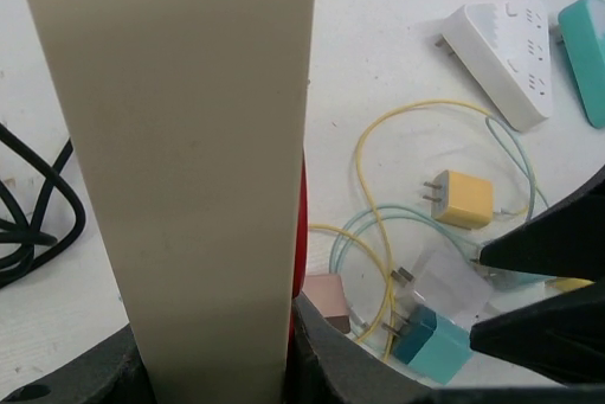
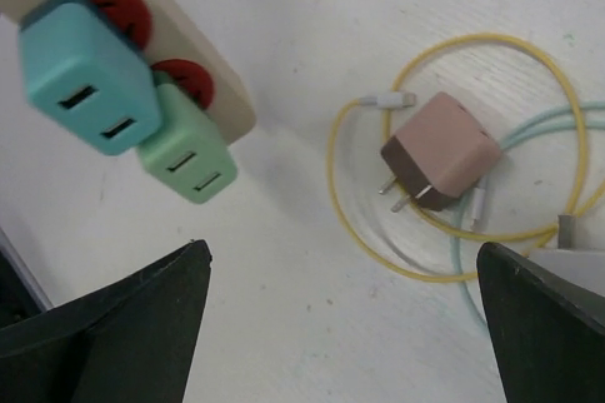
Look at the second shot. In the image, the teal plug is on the left.
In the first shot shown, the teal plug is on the right.
